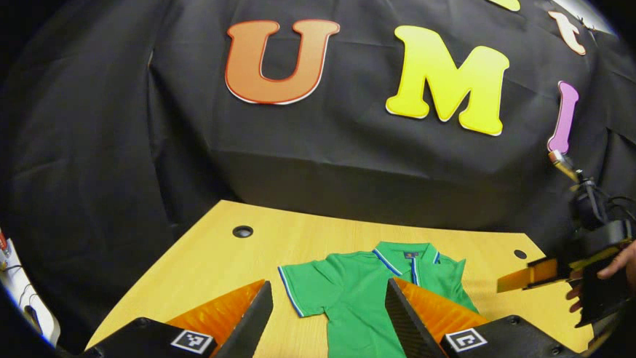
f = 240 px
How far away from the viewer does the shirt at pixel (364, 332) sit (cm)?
28.9 cm
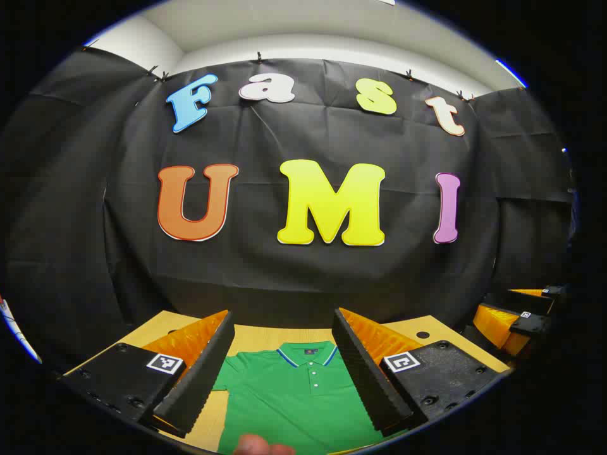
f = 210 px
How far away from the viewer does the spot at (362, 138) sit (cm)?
67.9 cm
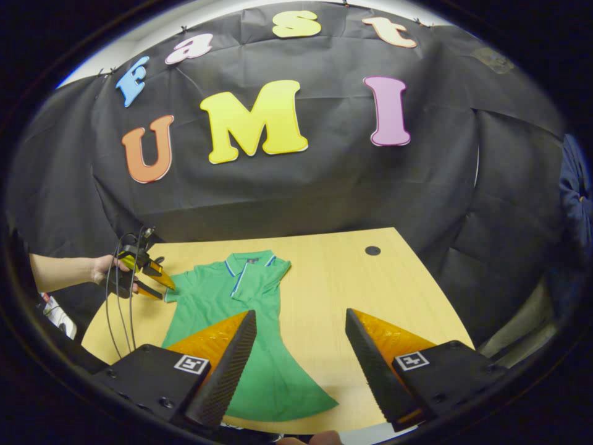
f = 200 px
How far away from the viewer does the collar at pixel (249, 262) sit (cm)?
63.4 cm
